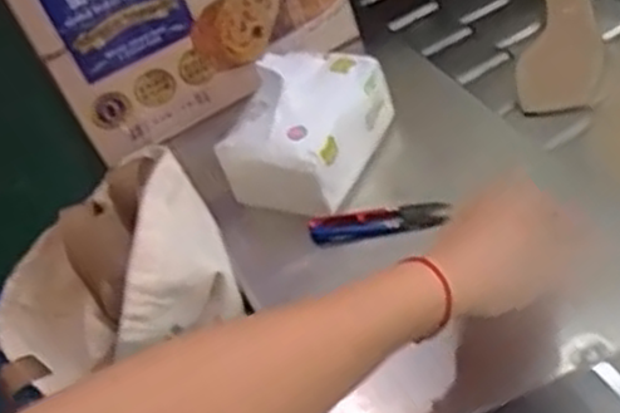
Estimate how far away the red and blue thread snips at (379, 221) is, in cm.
65.9
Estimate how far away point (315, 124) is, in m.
0.65
